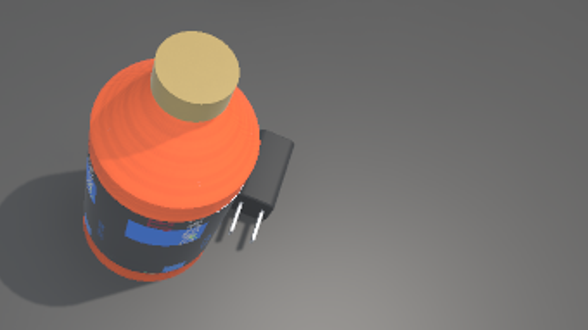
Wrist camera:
- Estimate how far from the lens the bottle seen at (166, 158) is.
[A] 43 centimetres [B] 24 centimetres [C] 14 centimetres [D] 8 centimetres
- [B] 24 centimetres
- what depth is the charger seen at (263, 180) at
[A] 25 centimetres [B] 36 centimetres
- [B] 36 centimetres
- Determine the distance from the charger seen at (263, 180) to the bottle seen at (166, 158).
[A] 5 centimetres [B] 8 centimetres [C] 13 centimetres [D] 20 centimetres
- [C] 13 centimetres
- Find the depth of the surface at (556, 54).
[A] 86 centimetres [B] 52 centimetres [C] 143 centimetres [D] 31 centimetres
- [B] 52 centimetres
- Compare the depth of the surface at (185, 289) and the surface at (533, 263); which is closer to the camera?
[A] the surface at (185, 289) [B] the surface at (533, 263)
- [A] the surface at (185, 289)
- I'd like the distance from the camera to the surface at (237, 175).
[A] 106 centimetres [B] 212 centimetres [C] 53 centimetres [D] 26 centimetres
- [D] 26 centimetres
